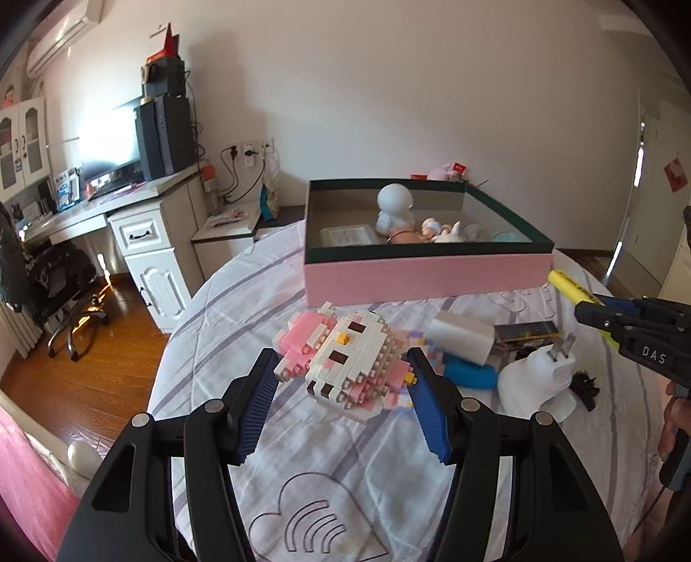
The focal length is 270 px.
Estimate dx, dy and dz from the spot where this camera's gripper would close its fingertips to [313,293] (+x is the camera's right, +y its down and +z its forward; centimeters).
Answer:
(-2.3, -2.6, 10.6)

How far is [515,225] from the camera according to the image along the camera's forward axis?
0.301 meters

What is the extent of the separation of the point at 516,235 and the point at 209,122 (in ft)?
4.726

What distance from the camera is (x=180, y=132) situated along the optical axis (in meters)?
0.914

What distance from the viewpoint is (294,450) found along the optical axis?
0.132m

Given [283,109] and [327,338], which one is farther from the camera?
[283,109]

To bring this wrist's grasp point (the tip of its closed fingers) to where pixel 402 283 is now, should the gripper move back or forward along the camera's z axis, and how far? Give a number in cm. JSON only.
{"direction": "forward", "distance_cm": 10.9}

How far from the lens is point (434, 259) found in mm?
226

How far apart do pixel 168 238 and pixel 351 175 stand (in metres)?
0.961

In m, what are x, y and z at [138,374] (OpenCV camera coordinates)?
(-0.953, 0.427, 0.940)

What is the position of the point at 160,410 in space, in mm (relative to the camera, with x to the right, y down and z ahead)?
(-131, 92, 146)

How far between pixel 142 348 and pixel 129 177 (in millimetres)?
908

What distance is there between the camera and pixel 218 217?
1.082 meters

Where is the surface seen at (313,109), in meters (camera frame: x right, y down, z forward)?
(-0.129, -0.878, 1.128)

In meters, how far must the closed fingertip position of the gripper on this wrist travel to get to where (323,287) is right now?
0.109

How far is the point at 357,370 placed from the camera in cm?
9.2

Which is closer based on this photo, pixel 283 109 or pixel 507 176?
pixel 283 109

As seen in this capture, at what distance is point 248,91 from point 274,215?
2.259 feet

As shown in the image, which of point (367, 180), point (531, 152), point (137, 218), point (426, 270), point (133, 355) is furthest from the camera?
point (531, 152)

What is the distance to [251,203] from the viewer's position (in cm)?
130.0

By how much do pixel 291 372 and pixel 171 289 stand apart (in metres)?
1.165

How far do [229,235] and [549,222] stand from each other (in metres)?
2.237

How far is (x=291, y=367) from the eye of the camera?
101 mm

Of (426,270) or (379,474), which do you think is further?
(426,270)

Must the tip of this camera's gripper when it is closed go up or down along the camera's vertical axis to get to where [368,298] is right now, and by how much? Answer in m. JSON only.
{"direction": "up", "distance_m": 0.022}

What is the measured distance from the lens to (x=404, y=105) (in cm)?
114.2

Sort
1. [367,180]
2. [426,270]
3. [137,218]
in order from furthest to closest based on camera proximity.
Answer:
[137,218]
[367,180]
[426,270]
